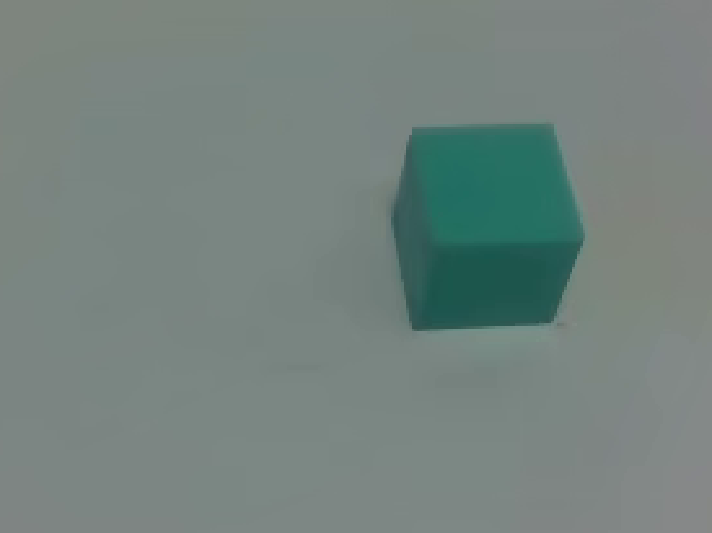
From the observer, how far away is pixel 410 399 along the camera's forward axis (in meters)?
0.41

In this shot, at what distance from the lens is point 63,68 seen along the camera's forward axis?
47.7 centimetres

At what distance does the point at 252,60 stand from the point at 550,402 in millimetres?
148

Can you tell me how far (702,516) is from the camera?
0.40 meters

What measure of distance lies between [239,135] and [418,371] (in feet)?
0.32

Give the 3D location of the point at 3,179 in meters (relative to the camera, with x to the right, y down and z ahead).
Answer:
(-0.101, -0.025, 0.446)

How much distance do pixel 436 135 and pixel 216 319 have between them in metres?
0.08

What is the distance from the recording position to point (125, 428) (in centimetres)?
39.8

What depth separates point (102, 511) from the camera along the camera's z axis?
0.38 metres

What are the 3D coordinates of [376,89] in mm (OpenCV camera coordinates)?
(6, -55, 487)

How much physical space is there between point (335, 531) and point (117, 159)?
0.446 ft

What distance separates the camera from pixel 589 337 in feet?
1.43

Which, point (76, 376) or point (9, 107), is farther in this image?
point (9, 107)

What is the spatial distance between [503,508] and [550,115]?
5.64 inches

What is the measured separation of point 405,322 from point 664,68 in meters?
0.14

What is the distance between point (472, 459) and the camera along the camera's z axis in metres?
0.40

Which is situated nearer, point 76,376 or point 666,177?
point 76,376

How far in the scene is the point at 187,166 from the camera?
45.8 centimetres

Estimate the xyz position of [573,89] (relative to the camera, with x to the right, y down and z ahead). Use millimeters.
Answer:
(68, -56, 497)

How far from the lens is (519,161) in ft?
1.38

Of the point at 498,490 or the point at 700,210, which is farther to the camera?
the point at 700,210
